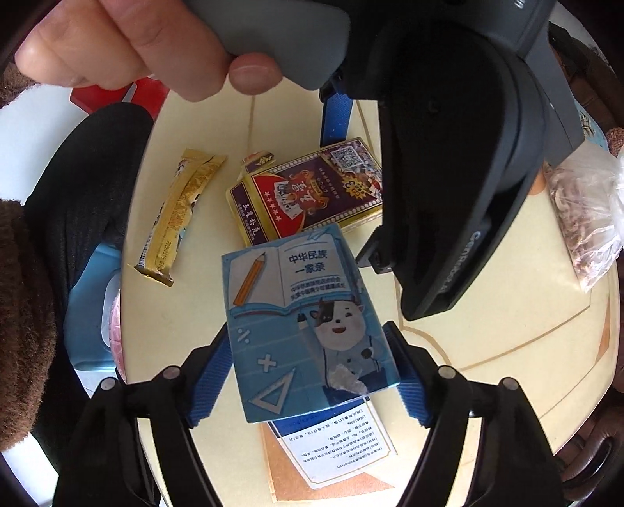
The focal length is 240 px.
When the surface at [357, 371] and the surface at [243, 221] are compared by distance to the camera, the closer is the surface at [357, 371].
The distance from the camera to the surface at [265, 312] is 10 centimeters.
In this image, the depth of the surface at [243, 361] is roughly 9 centimeters.
